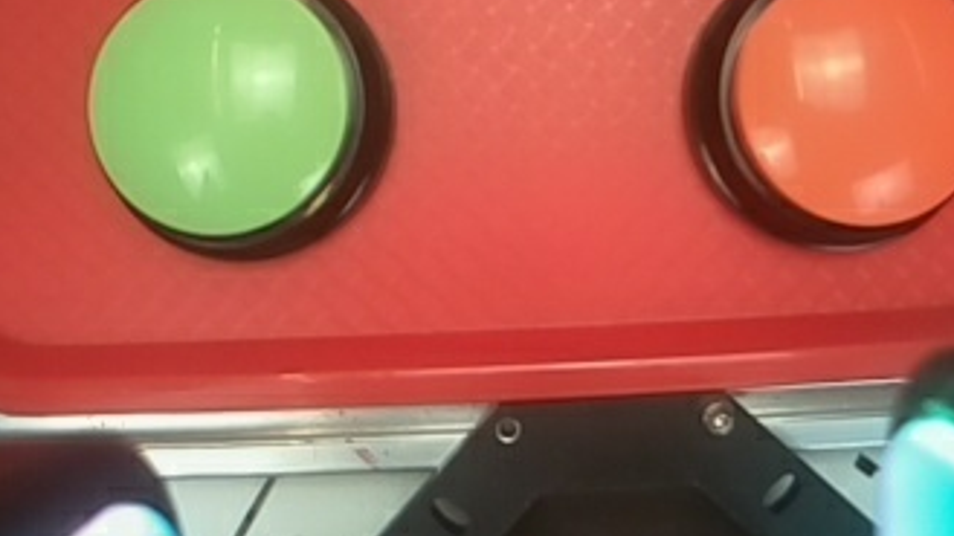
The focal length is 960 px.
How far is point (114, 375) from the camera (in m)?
0.266
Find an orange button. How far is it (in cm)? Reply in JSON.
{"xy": [853, 94], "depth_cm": 25.4}
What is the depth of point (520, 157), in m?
0.281
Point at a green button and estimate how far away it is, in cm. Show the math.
Position in the image: (230, 111)
Endpoints: (88, 104), (358, 104)
Apparent size = 358 - 88 = 270 px
True size ≈ 7.1 cm
Distance = focal length * true size / apparent size = 960 * 7.1 / 270 = 25.2 cm
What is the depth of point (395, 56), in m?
0.282
